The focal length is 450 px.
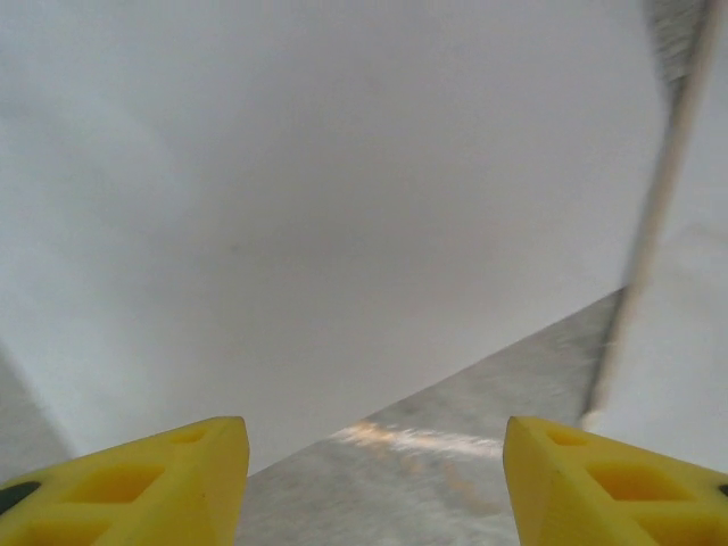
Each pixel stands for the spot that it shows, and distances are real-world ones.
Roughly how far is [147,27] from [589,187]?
0.136m

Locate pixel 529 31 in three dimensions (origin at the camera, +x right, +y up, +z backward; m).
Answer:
(0.047, 0.072, -0.131)

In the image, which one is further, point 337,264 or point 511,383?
point 511,383

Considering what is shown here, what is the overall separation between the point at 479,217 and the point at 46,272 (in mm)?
123

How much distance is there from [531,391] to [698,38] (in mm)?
128

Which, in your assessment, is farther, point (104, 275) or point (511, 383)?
point (511, 383)

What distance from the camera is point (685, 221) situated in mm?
154

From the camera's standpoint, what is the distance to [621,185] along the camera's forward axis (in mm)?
147

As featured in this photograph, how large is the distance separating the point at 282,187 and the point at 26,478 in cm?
8.5

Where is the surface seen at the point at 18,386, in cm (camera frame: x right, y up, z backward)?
(-9.5, -3.1, -12.0)

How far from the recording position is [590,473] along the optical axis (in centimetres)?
6.7

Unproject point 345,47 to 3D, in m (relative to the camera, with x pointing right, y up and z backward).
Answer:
(-0.007, 0.062, -0.121)

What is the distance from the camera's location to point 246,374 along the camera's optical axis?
13.2 cm

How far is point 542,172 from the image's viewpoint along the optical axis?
14.0 centimetres

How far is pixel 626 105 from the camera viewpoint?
5.59 inches

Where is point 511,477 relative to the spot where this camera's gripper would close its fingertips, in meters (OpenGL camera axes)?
(0.027, -0.006, 0.004)

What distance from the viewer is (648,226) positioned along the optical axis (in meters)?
0.152

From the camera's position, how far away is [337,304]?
0.134 meters

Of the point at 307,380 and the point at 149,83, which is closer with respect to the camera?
the point at 149,83

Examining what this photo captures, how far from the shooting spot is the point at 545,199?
142 mm

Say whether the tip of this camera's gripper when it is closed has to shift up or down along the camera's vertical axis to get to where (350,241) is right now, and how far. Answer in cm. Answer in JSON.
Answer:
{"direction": "up", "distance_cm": 4.4}

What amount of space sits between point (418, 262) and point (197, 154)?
0.228 ft

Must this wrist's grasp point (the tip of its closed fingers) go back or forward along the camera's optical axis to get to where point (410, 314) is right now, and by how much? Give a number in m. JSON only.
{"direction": "forward", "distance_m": 0.047}

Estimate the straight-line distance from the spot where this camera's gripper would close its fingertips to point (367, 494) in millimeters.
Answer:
68

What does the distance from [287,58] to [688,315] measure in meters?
0.163

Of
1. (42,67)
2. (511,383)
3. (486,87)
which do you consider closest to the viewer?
(42,67)

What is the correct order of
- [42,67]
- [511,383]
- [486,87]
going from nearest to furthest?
[42,67], [486,87], [511,383]
